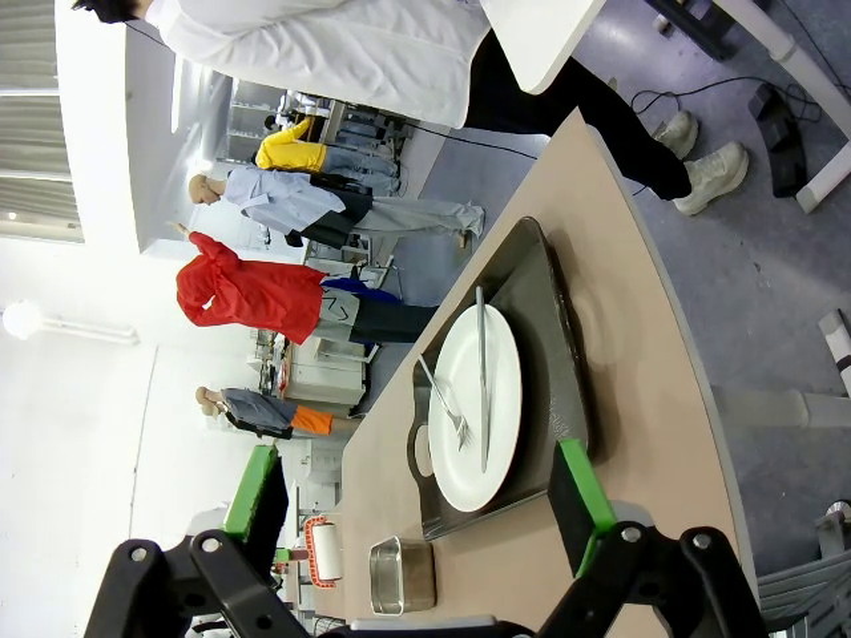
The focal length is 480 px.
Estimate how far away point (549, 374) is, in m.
0.47
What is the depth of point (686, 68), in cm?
132.0
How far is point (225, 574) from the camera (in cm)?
7.9
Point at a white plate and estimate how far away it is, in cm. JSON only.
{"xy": [468, 488], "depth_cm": 56.9}
